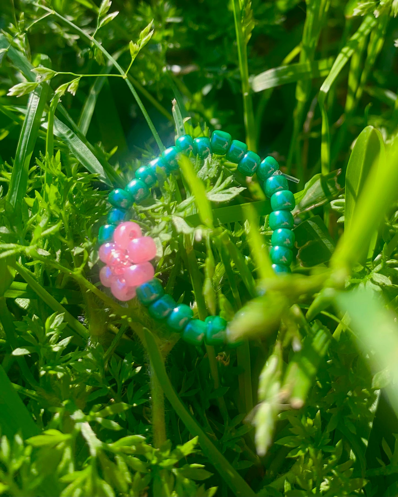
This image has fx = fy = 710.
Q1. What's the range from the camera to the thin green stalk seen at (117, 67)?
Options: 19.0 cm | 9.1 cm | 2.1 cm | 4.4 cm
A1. 9.1 cm

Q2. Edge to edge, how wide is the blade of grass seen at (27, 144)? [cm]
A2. 0.2 cm

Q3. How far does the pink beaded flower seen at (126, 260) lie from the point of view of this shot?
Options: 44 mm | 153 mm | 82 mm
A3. 82 mm

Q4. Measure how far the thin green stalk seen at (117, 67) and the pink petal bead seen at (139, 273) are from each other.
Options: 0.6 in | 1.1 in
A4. 1.1 in

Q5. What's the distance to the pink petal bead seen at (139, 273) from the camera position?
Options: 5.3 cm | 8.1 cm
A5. 8.1 cm

